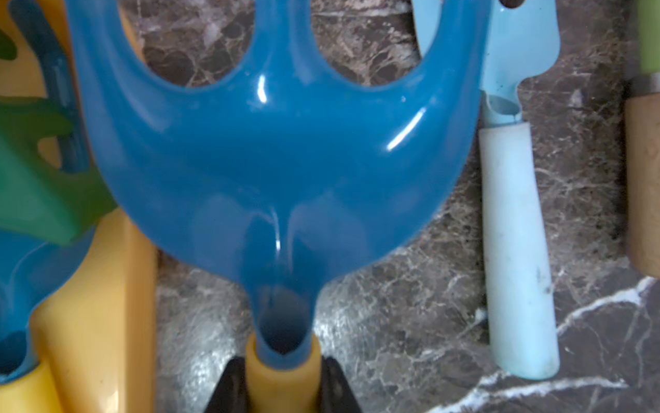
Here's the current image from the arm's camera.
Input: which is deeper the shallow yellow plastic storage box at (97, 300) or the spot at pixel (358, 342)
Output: the spot at pixel (358, 342)
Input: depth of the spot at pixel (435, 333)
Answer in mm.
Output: about 174 millimeters
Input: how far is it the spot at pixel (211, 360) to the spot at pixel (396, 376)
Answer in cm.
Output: about 8.4 centimeters
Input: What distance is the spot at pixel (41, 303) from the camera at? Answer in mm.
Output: about 119 millimeters
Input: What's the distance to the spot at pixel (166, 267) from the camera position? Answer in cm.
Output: about 13.2 centimeters
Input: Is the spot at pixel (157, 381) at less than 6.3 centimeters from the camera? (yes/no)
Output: no
